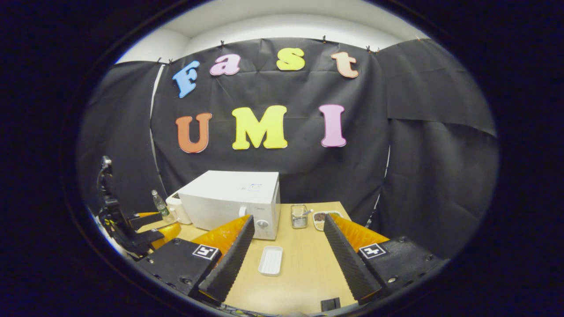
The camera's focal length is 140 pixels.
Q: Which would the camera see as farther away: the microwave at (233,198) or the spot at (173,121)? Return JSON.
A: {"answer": "spot at (173,121)"}
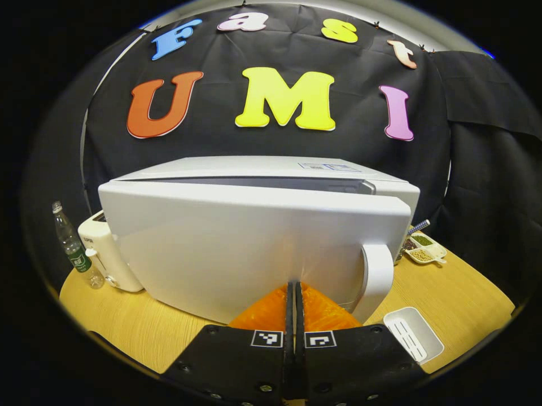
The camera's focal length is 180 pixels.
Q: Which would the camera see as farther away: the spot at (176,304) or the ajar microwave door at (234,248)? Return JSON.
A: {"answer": "spot at (176,304)"}
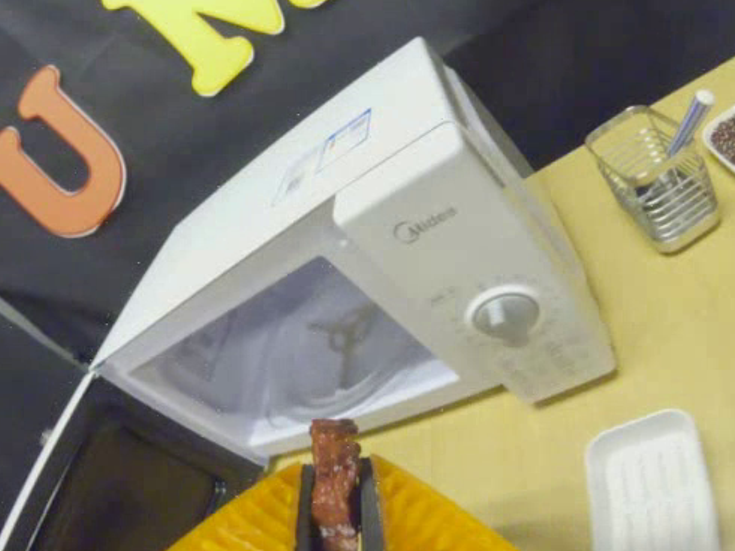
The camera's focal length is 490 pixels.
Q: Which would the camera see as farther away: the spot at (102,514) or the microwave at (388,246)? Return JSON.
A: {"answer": "spot at (102,514)"}
